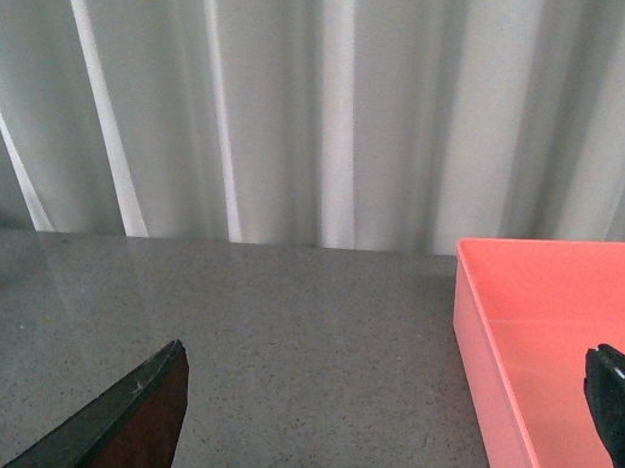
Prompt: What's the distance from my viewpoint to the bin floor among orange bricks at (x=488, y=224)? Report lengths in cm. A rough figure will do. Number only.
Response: Bin floor among orange bricks not found

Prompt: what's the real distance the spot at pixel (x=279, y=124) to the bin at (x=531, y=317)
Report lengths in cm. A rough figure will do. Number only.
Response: 39

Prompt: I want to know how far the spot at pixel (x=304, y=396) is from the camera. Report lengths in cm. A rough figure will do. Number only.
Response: 44

